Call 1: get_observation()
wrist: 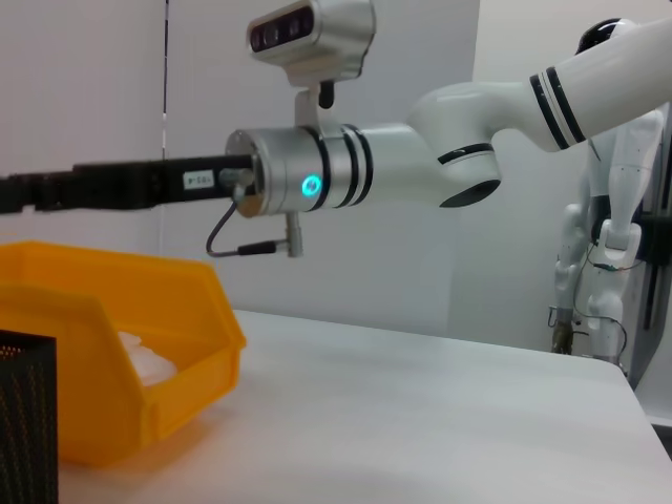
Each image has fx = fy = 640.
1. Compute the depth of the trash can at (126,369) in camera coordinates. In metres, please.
0.385 m
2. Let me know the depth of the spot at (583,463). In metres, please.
0.474 m
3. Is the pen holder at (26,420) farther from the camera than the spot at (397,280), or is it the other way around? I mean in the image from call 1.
The spot at (397,280)
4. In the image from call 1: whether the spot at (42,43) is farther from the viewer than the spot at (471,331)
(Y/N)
N
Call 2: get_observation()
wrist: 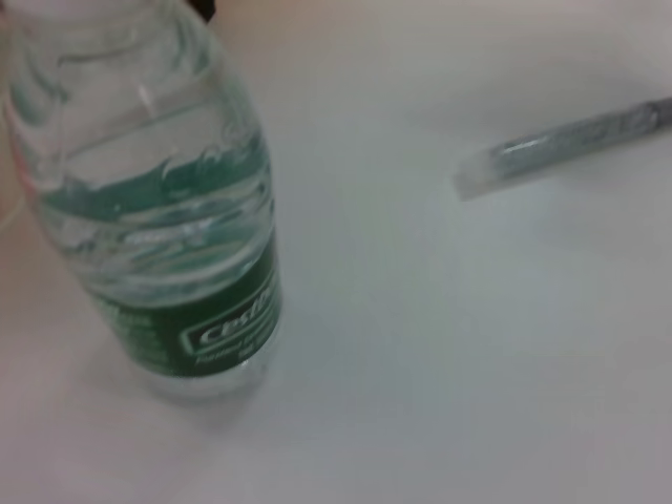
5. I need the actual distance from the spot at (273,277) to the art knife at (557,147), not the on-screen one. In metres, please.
0.164 m
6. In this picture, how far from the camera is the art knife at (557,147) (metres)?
0.297 m
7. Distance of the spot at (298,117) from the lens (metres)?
0.311 m
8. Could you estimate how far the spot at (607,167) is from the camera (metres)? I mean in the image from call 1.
1.832 m
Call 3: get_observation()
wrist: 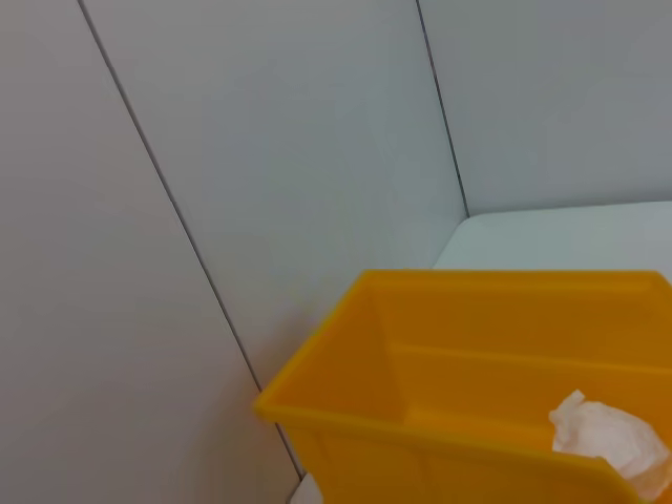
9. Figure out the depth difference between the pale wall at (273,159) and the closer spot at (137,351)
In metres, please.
0.103 m
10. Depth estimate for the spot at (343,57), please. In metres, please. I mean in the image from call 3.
0.525 m
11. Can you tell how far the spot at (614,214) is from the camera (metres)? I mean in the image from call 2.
0.284 m
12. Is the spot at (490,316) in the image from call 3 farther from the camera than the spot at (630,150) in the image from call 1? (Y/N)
N
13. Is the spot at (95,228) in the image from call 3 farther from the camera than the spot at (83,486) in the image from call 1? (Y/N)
N
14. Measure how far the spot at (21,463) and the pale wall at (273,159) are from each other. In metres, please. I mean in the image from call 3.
0.244 m
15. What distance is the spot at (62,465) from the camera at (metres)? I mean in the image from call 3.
0.302 m
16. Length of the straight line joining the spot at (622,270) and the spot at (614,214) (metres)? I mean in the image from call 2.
0.029 m
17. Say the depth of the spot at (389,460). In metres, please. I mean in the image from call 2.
0.225 m
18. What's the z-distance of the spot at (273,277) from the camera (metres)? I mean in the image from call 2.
0.204 m
